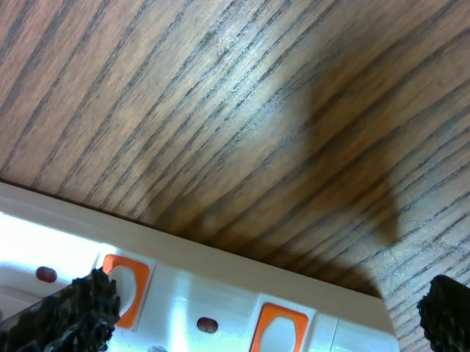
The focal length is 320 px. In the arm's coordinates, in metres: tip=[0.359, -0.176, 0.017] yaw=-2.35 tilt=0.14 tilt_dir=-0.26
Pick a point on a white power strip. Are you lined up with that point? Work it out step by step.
White power strip: at (215, 302)
Going straight down, the gripper lands at: (279, 250)
Error right in the image: about -0.018 m
Error up in the image: about -0.007 m
Image right, in the arm's axes = (cos(yaw), sin(yaw)) = (cos(-2.35), sin(-2.35)) = (-0.703, -0.711)
Image up, in the arm's axes = (-sin(yaw), cos(yaw)) = (0.711, -0.703)
Move = error right * image right + error up * image up = -0.018 * (-0.703, -0.711) + (-0.007) * (0.711, -0.703) = (0.008, 0.018) m
Goal = tip + move = (0.359, -0.176) + (0.008, 0.018) = (0.367, -0.158) m
Distance to move = sqrt(0.008^2 + 0.018^2) = 0.01970 m
Lined up (within 0.02 m)? 0.01970 < 0.02, so yes
